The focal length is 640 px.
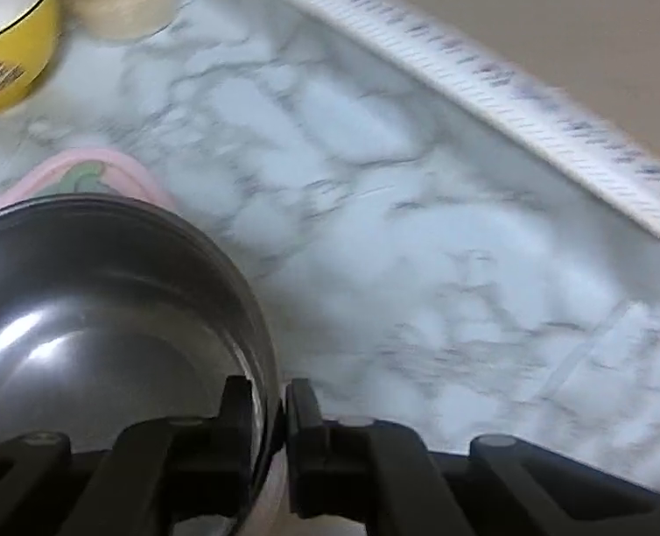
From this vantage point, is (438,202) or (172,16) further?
(172,16)

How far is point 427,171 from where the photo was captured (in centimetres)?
35.5

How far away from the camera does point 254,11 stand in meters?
0.42

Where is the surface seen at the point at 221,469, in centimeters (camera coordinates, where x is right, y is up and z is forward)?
(-1.6, -3.0, 9.3)

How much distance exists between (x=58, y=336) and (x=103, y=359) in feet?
0.05

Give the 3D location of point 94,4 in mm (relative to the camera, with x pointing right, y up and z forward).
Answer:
(-162, 183, 406)

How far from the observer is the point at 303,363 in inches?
11.29

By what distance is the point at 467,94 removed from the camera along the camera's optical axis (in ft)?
1.03

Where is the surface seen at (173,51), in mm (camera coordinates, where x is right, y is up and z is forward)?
(-108, 152, 430)

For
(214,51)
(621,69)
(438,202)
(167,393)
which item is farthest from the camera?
(214,51)

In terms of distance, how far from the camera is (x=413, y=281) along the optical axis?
312 millimetres

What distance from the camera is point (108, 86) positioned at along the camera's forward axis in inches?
16.07

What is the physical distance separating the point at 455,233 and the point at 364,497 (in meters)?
0.25

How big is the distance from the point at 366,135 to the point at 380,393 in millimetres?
162

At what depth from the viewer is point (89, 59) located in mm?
428

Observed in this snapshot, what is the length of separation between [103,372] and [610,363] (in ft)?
0.74

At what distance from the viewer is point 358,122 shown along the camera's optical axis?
0.38 m

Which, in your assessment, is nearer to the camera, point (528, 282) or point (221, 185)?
point (528, 282)

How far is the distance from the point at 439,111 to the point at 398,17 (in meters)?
0.06

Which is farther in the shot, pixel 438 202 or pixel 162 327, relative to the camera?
pixel 438 202

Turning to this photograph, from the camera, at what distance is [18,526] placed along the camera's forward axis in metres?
0.07

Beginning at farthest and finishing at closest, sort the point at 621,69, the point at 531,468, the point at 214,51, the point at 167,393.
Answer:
the point at 214,51 > the point at 621,69 > the point at 167,393 > the point at 531,468

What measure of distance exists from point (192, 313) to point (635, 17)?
205mm
